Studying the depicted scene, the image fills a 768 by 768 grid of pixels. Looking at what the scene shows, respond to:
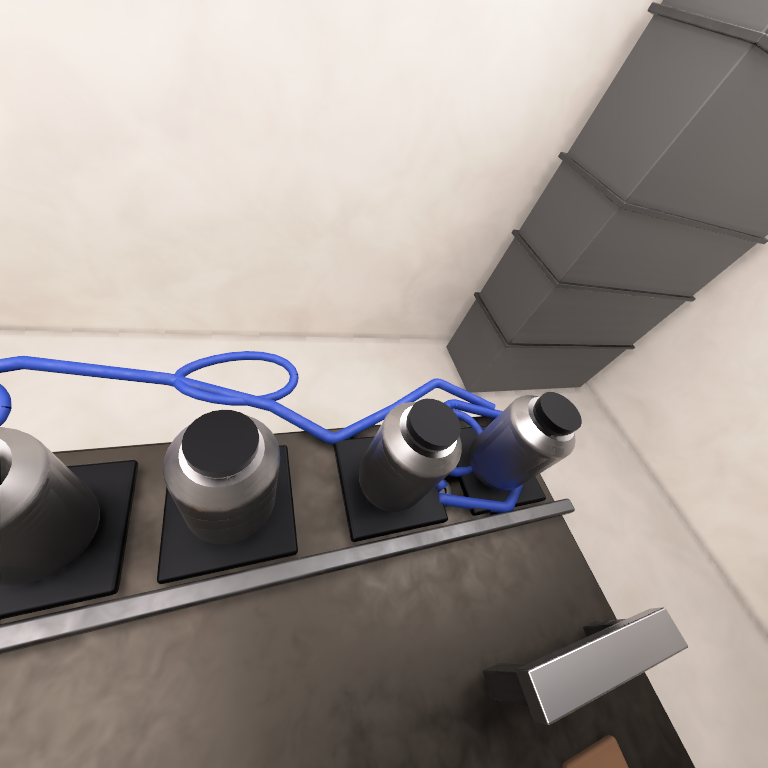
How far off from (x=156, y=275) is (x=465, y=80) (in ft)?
5.421

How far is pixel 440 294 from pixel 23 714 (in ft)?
7.532

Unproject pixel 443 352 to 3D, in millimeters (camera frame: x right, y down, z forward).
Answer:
(461, -244, 2609)

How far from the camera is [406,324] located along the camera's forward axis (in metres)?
2.451

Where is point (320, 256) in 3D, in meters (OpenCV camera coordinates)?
(-0.346, -0.694, 1.831)

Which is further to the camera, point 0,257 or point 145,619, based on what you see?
point 0,257

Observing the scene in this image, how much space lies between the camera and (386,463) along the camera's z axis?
68.8 cm

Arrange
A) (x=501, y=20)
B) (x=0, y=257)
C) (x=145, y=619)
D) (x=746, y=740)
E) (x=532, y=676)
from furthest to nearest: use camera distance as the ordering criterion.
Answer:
(x=746, y=740), (x=0, y=257), (x=501, y=20), (x=145, y=619), (x=532, y=676)

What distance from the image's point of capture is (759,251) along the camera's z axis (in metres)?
1.906

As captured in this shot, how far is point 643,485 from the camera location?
237.0cm

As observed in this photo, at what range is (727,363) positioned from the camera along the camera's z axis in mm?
2048

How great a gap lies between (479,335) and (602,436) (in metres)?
1.282

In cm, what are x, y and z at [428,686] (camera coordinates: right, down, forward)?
(8.8, 59.9, 66.7)

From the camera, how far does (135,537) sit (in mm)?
674

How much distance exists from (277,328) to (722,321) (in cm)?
276.5

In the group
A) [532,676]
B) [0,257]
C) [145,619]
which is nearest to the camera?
[532,676]

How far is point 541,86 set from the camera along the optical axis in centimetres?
144.0

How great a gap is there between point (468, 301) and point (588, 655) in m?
2.123

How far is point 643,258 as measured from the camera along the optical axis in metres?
1.702

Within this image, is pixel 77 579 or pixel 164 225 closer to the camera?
pixel 77 579

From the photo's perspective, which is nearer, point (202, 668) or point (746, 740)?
point (202, 668)

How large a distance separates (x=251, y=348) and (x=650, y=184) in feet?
6.948

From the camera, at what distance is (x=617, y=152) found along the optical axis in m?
1.404
